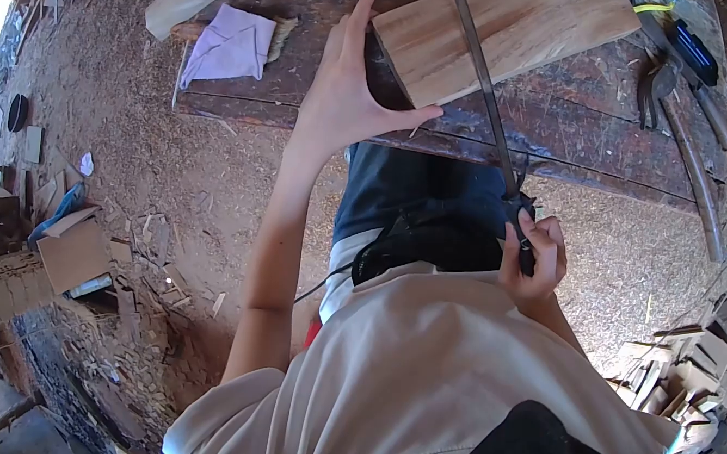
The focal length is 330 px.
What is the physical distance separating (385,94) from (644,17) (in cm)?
39.3

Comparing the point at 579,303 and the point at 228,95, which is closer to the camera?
the point at 228,95

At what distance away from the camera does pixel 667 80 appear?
0.809ft

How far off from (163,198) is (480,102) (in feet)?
4.471

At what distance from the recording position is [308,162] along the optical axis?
0.302m

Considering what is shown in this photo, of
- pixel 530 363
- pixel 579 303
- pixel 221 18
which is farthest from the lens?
pixel 579 303

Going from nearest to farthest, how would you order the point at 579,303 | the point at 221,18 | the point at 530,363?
the point at 530,363, the point at 221,18, the point at 579,303

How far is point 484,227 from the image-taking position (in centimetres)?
44.7

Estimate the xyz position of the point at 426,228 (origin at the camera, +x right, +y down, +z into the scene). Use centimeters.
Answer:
(8.7, 0.2, 45.8)

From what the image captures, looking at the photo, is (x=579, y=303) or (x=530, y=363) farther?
(x=579, y=303)

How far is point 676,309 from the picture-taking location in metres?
1.166

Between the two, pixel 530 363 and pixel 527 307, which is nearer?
pixel 530 363

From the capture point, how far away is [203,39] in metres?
0.297

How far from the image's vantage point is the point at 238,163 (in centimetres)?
121.6

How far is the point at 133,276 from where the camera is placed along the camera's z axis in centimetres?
134.3

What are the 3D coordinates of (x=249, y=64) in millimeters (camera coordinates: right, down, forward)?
(-118, -159, 293)

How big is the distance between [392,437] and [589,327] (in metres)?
1.457

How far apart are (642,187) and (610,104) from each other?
113 millimetres

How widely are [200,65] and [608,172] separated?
0.477 metres

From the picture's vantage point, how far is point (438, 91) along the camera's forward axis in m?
0.274

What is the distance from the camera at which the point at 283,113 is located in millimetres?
325

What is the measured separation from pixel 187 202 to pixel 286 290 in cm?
110.0

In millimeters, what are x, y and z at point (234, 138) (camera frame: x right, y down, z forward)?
(-515, -335, 1211)
